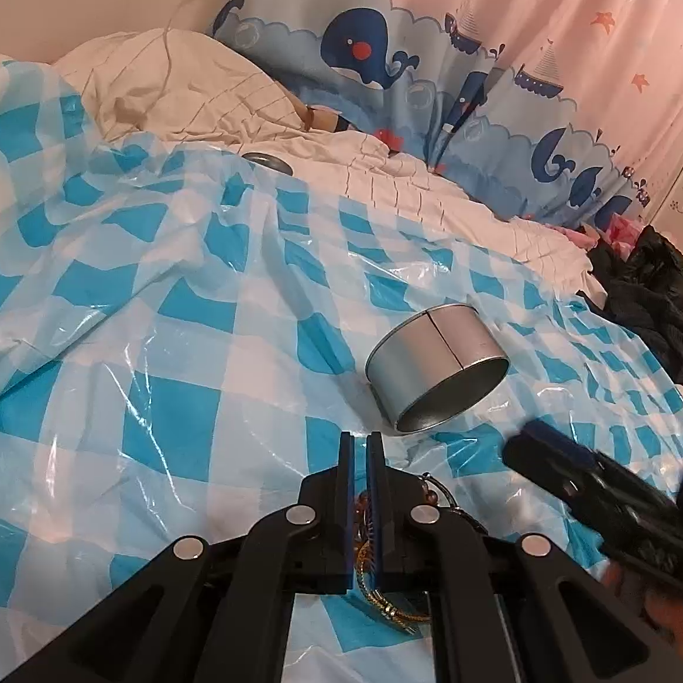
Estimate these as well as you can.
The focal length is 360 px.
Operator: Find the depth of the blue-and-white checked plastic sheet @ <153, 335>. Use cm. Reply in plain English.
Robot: The z-distance from the camera to the blue-and-white checked plastic sheet @ <153, 335> is 20.3 centimeters.
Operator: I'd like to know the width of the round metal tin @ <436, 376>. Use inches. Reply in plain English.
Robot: The round metal tin @ <436, 376> is roughly 3.7 inches across.
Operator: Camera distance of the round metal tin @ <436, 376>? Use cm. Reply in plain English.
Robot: Measured from the camera, the round metal tin @ <436, 376> is 21.8 centimeters away.
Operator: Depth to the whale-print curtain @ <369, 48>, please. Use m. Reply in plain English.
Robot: The estimated depth of the whale-print curtain @ <369, 48> from the camera is 0.719 meters.
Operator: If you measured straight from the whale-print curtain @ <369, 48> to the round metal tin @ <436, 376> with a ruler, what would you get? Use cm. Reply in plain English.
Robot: The 3D distance between the whale-print curtain @ <369, 48> and the round metal tin @ <436, 376> comes to 97.6 centimeters.
